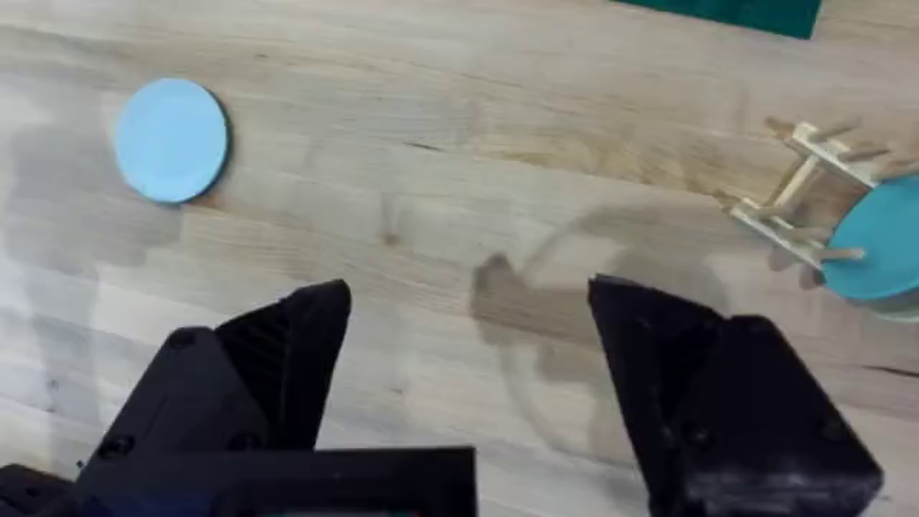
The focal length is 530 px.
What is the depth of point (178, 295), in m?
0.490
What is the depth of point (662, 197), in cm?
41.4
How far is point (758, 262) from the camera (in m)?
0.402
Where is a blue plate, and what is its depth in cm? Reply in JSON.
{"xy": [170, 141], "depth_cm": 48.6}
